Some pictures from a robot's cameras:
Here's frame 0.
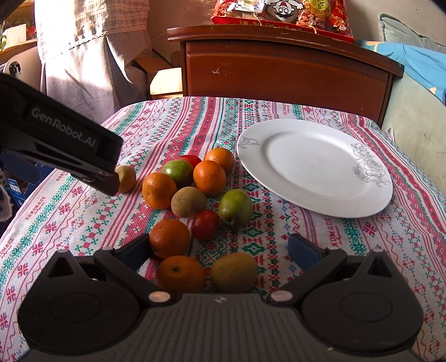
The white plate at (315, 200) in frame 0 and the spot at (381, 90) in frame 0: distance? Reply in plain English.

The straight-line distance between the white plate at (315, 200) in frame 0 and the spot at (381, 90) in frame 0 is 0.363 m.

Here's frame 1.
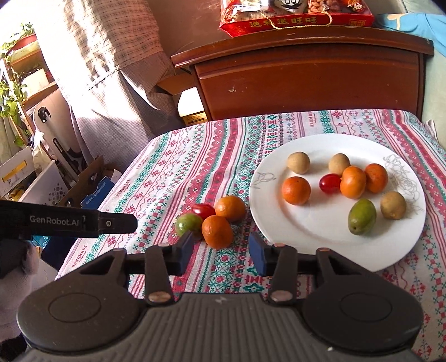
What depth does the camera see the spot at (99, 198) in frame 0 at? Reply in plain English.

Measured from the camera, the spot at (99, 198) in frame 0 is 0.190 m away.

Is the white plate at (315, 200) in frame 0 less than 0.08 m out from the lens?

no

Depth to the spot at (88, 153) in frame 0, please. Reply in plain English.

Judging by eye, the spot at (88, 153) in frame 0 is 0.076 m from the camera.

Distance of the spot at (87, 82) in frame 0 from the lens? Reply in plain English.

The spot at (87, 82) in frame 0 appears at a camera distance of 0.424 m.

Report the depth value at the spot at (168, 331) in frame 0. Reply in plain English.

Judging by eye, the spot at (168, 331) in frame 0 is 0.042 m from the camera.

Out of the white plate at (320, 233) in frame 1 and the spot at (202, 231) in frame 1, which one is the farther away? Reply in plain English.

Comparing the white plate at (320, 233) in frame 1 with the spot at (202, 231) in frame 1, the object at greater depth is the spot at (202, 231) in frame 1.

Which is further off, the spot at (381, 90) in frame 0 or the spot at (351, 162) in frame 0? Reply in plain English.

As for the spot at (381, 90) in frame 0 and the spot at (351, 162) in frame 0, the farther away is the spot at (381, 90) in frame 0.

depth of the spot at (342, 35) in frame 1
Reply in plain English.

From the lens, the spot at (342, 35) in frame 1 is about 0.209 m away.

